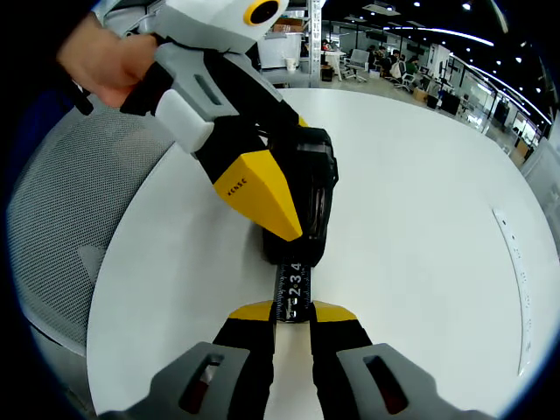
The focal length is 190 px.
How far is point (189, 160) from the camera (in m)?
0.247
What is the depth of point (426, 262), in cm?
13.5
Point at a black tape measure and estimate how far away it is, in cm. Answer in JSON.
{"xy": [292, 275], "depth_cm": 11.8}
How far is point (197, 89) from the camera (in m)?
0.064
